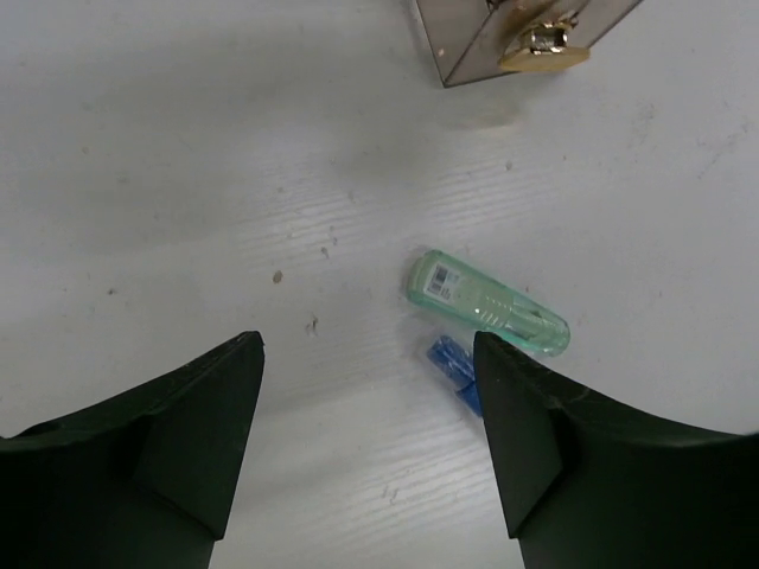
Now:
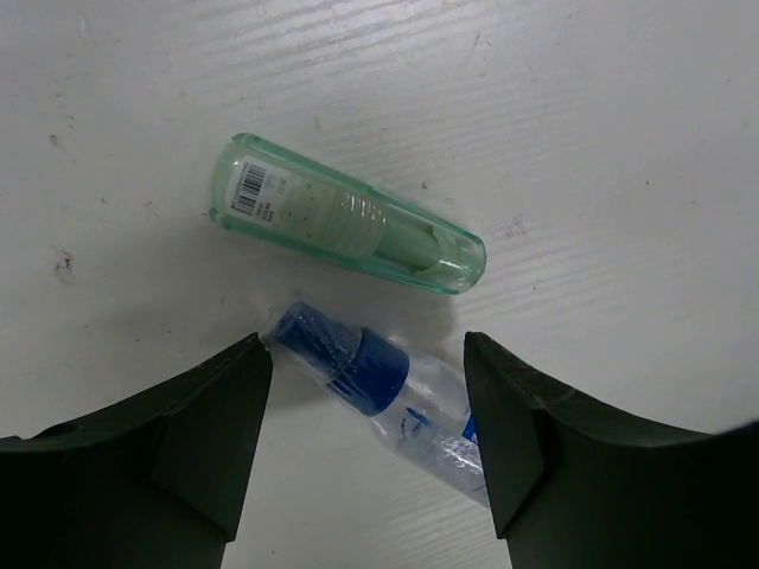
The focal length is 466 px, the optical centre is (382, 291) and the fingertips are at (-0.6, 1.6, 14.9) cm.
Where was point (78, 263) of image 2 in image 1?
[320, 324]
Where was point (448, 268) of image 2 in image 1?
[550, 337]
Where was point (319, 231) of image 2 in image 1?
[475, 308]
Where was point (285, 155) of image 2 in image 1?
[456, 262]
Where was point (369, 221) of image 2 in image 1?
[503, 304]
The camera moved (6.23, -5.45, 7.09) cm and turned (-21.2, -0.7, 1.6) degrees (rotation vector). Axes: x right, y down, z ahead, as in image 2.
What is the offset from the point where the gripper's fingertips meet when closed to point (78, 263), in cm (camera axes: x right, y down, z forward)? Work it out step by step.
In image 1: (320, 324)
Lens distortion: small
Corrected for the turn = (320, 324) rotated by (21.2, 0.7, -1.6) degrees = (322, 149)
Shift in x = 322 - 78 = 244 px
Pixels from centre = 322 - 382 = -60 px
Depth = (focal length × move right - pixels from centre × move ahead) / shift = (466 × 6.23 - (-60) × 7.09) / 244 = (2903.18 - (-425.4)) / 244 = 3328.58 / 244 = 13.6 cm
Right of the camera = (x - centre x) × depth / focal length = (78 - 382) × 13.6 / 466 = -8.9 cm
Down from the camera = (y - centre y) × depth / focal length = (263 - 291) × 13.6 / 466 = -0.8 cm
From the fingertips = (right, down, depth) - fingertips = (-8.9, -0.8, 13.6) - (-0.6, 1.6, 14.9) = (-8.3, -2.4, -1.3) cm
Between the fingers? no
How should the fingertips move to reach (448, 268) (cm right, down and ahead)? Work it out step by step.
In image 1: (550, 337)
Lens distortion: small
Corrected for the turn = (550, 337) rotated by (21.2, 0.7, -1.6) degrees = (561, 156)
Shift in x = 561 - 448 = 113 px
Pixels from centre = 561 - 382 = 179 px
Depth = (focal length × move right - pixels from centre × move ahead) / shift = (466 × 6.23 - 179 × 7.09) / 113 = (2903.18 - 1269.11) / 113 = 1634.07 / 113 = 14.5 cm
Right of the camera = (x - centre x) × depth / focal length = (448 - 382) × 14.5 / 466 = 2.1 cm
Down from the camera = (y - centre y) × depth / focal length = (268 - 291) × 14.5 / 466 = -0.7 cm
From the fingertips = (right, down, depth) - fingertips = (2.1, -0.7, 14.5) - (-0.6, 1.6, 14.9) = (2.7, -2.3, -0.4) cm
Between the fingers? no
